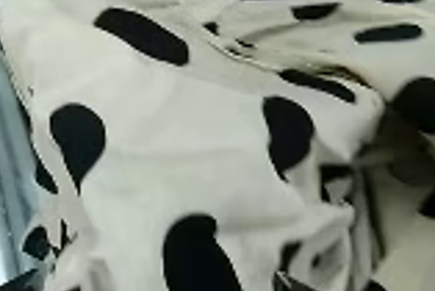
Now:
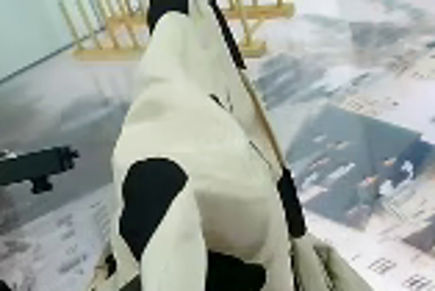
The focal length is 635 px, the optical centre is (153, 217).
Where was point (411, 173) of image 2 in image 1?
out of view
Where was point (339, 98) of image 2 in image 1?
out of view
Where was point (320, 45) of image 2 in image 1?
out of view
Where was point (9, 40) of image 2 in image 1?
out of view
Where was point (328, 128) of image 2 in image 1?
out of view
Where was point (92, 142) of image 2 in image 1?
out of view
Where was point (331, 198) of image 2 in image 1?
out of view
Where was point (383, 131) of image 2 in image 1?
out of view
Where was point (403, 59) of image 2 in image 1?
out of view
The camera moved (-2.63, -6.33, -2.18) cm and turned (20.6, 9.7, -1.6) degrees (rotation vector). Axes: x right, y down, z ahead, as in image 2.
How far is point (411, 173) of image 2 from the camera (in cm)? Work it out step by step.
Same point in image 1: out of view, so can't triangulate
Depth ≈ 58.3 cm
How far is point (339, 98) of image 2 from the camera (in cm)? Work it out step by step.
Same point in image 1: out of view, so can't triangulate
Depth ≈ 71.7 cm
